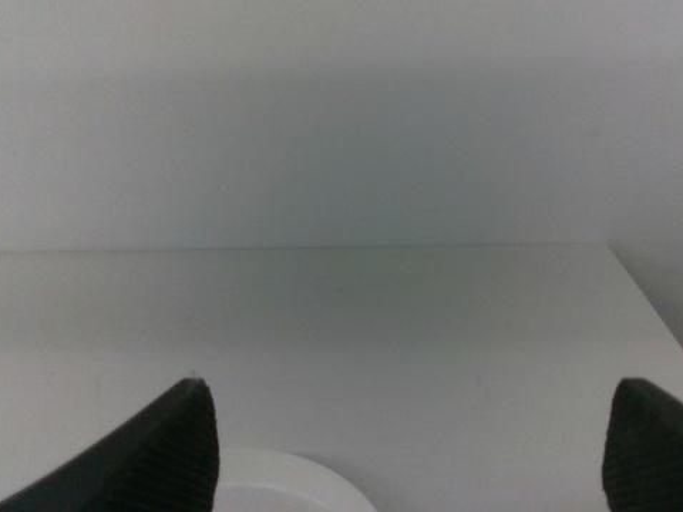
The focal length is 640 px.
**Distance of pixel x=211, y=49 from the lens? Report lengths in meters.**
0.594 meters or so.

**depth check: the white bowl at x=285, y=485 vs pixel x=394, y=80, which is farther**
pixel x=394, y=80

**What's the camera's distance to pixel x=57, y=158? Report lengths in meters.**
The depth is 0.653 meters.

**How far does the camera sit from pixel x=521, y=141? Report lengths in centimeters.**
Looks like 60.9 centimeters.

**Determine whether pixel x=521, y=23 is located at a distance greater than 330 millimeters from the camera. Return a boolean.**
true

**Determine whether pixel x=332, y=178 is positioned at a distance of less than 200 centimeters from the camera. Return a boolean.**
true

